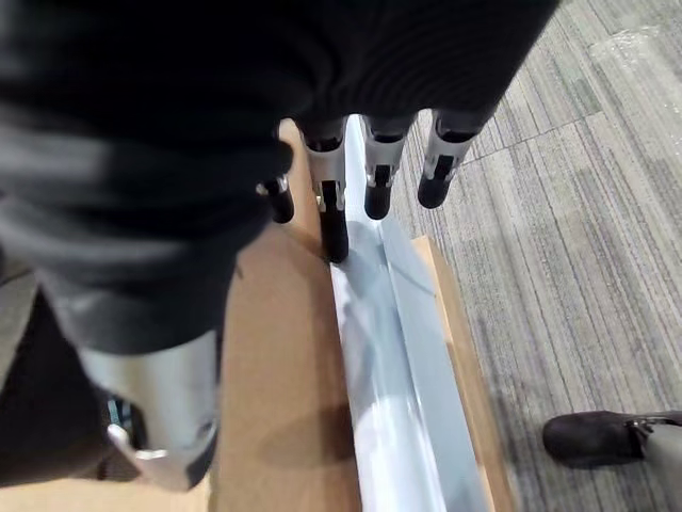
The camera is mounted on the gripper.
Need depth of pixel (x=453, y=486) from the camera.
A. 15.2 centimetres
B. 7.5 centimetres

A. 15.2 centimetres

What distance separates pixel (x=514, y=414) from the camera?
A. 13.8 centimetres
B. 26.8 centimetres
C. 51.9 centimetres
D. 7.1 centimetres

C. 51.9 centimetres

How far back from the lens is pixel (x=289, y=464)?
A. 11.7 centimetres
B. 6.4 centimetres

A. 11.7 centimetres

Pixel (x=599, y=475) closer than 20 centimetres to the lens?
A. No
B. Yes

A. No

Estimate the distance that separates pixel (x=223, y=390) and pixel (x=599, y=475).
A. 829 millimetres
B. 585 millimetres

B. 585 millimetres

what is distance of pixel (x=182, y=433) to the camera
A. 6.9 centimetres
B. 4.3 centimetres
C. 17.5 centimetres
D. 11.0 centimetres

A. 6.9 centimetres

